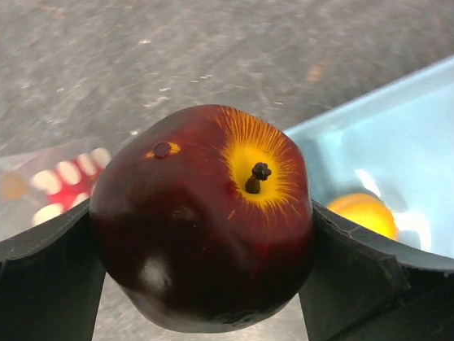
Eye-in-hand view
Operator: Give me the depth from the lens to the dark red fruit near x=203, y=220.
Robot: 88 mm
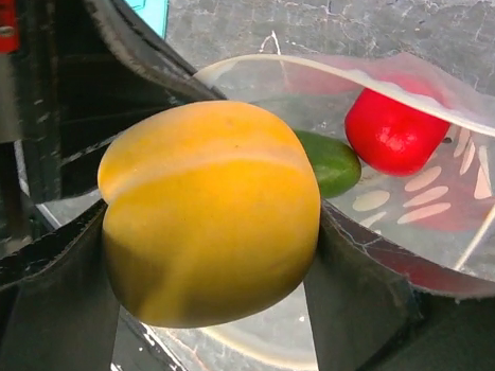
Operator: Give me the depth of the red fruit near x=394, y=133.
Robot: 297 mm
